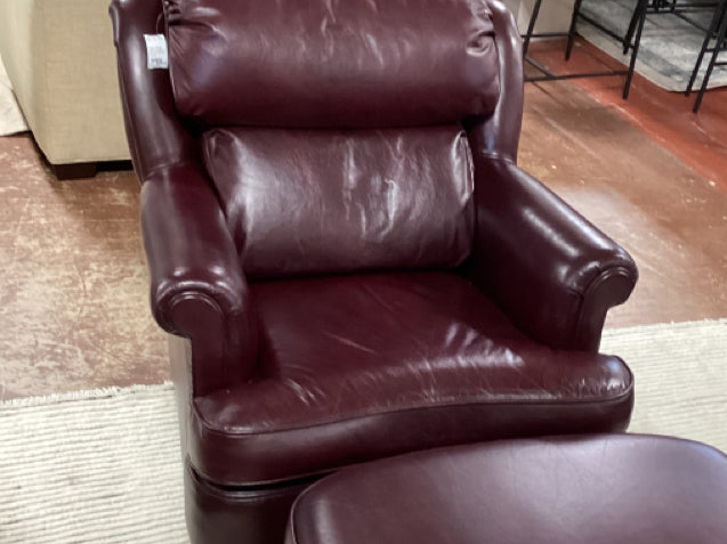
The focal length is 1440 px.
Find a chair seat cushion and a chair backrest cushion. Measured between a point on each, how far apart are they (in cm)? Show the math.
Chair seat cushion: pixel (393, 380), depth ~ 242.6 cm
Chair backrest cushion: pixel (334, 111), depth ~ 268.4 cm
Offset in the image plane ~ 51.3 cm
Depth offset = 268.4 - 242.6 = 25.8 cm
Distance = sqrt(offset in the image plane**2 + depth offset**2) = sqrt(51.3**2 + 25.8**2) = 57.4 cm
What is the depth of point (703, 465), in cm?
234.5
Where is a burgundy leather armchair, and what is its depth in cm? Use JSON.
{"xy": [349, 238], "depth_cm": 269.5}
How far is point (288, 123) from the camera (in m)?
2.67
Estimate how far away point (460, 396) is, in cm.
244.5
